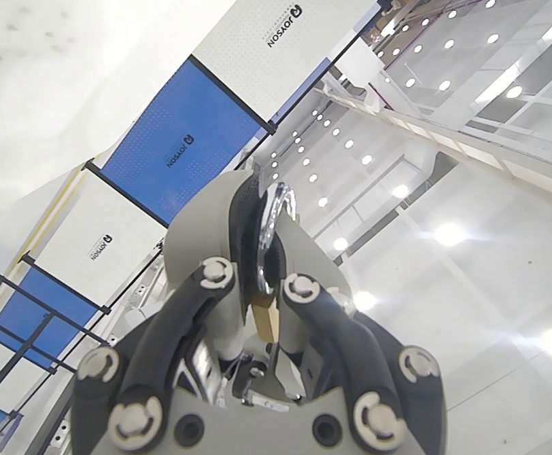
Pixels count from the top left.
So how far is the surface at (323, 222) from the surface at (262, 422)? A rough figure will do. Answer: 7.6 meters
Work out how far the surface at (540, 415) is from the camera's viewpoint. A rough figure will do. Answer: 3.8 meters
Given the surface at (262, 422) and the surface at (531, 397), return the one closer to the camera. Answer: The surface at (262, 422)
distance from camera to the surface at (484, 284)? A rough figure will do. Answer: 4.6 meters
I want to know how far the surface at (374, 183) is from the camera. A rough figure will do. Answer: 7.0 meters
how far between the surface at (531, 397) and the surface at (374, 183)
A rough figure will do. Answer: 4.4 meters
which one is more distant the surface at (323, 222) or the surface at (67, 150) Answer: The surface at (323, 222)
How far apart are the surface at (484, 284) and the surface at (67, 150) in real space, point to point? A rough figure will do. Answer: 5.4 meters
